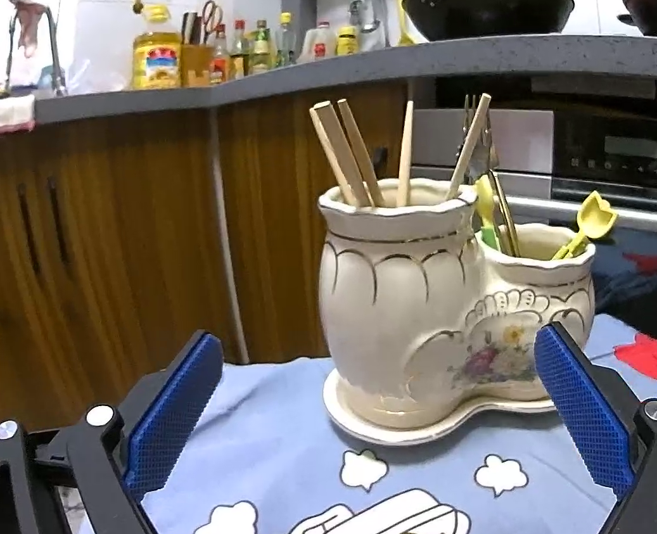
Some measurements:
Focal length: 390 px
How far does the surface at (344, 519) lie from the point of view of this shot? 17.6 centimeters
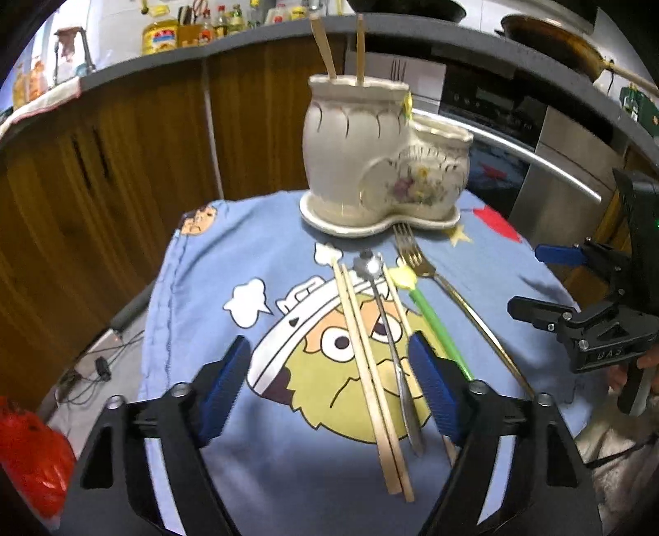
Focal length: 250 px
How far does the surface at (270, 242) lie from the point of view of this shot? 23.7 centimeters
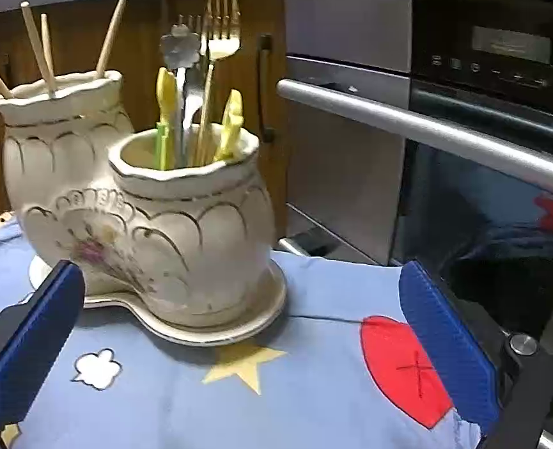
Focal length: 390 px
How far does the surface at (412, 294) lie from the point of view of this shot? 10.7 centimeters
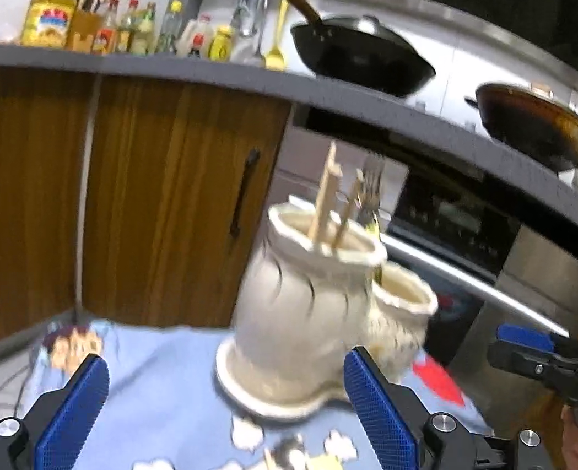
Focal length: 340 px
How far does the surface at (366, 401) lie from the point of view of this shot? 9.5 centimeters
